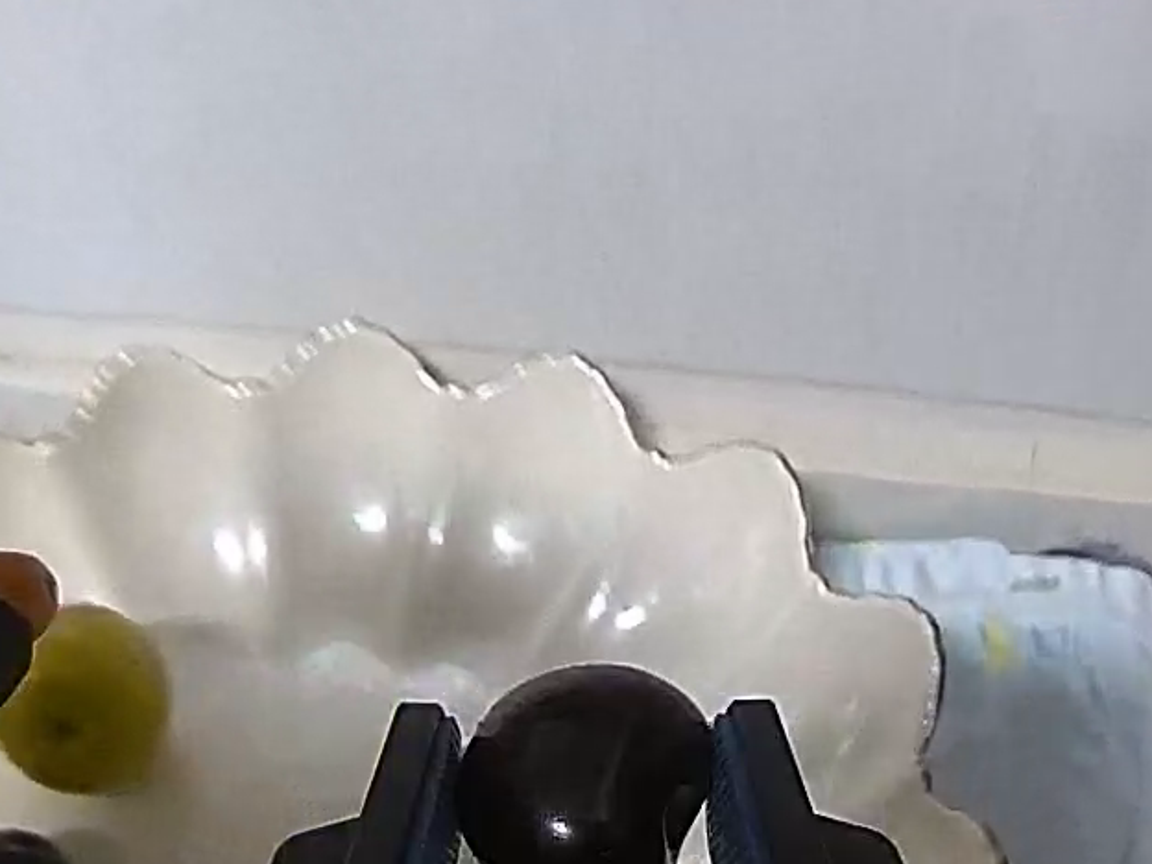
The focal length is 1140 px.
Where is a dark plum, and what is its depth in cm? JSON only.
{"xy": [586, 789], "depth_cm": 11.0}
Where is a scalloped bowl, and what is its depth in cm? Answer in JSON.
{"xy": [381, 488], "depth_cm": 31.4}
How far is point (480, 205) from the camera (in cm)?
30.6
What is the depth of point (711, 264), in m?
0.31
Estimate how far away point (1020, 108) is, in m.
0.27
